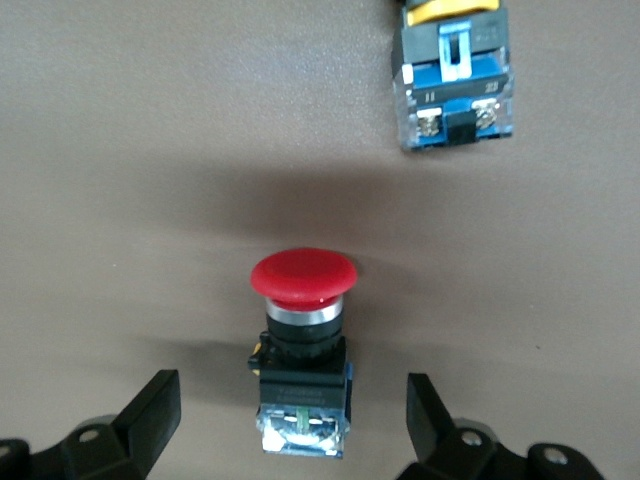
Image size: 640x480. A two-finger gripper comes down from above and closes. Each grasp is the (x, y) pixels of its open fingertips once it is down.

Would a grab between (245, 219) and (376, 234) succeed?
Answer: No

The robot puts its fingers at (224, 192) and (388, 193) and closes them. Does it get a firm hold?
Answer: No

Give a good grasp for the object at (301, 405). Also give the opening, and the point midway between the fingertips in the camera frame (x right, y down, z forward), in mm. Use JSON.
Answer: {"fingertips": [[231, 337], [378, 347]], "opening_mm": 62, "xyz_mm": [-8, 42, 162]}

